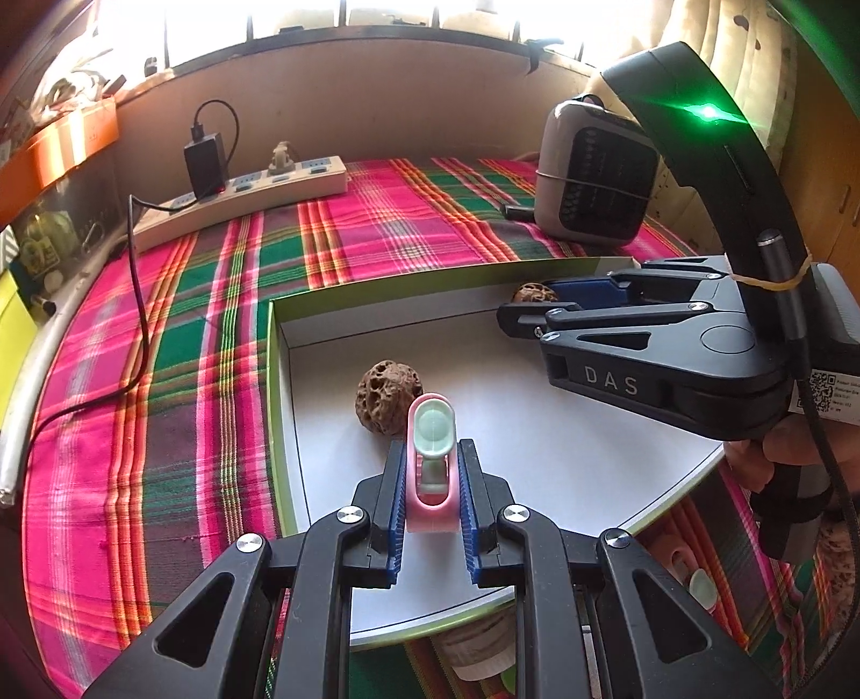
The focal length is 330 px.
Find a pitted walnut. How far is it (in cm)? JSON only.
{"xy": [386, 394], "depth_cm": 12.6}
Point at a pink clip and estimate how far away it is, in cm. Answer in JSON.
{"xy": [431, 471], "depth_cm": 10.4}
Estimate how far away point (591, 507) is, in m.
0.125
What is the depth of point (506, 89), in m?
0.390
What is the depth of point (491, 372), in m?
0.169
